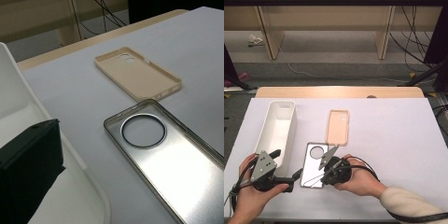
Give me the range from the camera to the case at (174, 163). Reply in plain English.
The case at (174, 163) is at a depth of 207 mm.
The surface at (97, 161) — depth? Reply in plain English.
From the lens, the surface at (97, 161) is about 225 mm away.
As seen in the photo, which lies farther from the camera: the surface at (217, 49) or the surface at (172, 39)? Reply in plain English.
For the surface at (217, 49) versus the surface at (172, 39), the deeper object is the surface at (172, 39).
Give an estimate of the distance between the surface at (70, 55) and the case at (174, 163). Reply in plain English.
Measured in 3D, the distance from the surface at (70, 55) to the case at (174, 163) is 328 mm.
what depth is the surface at (133, 148) at
Reply in plain English.
In camera coordinates, the surface at (133, 148) has a depth of 231 mm.
I need to know which of the surface at (70, 55) and the surface at (25, 51) is farther from the camera. Reply in plain English.
Of the surface at (70, 55) and the surface at (25, 51), the one with the larger depth is the surface at (25, 51).
